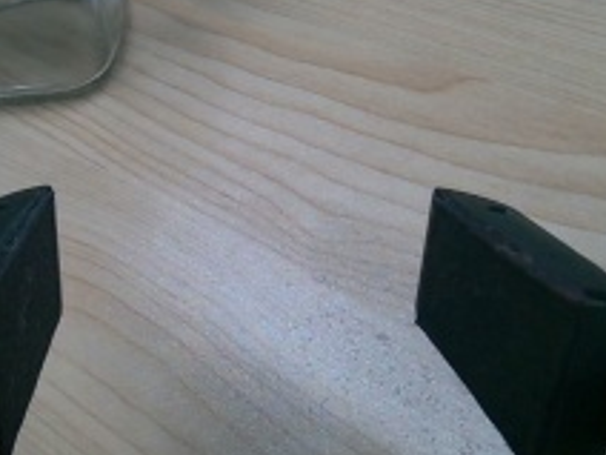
Is distance camera to the spot at [204, 84] smaller than 19 inches? Return JSON. -> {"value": true}
What depth would a depth sensor at the camera report for the jar seen at [1, 1] (inches)? Return JSON. -> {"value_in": 6.2}
What's the camera's distance to the spot at [495, 107] (inches)? Return JSON. -> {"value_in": 7.3}
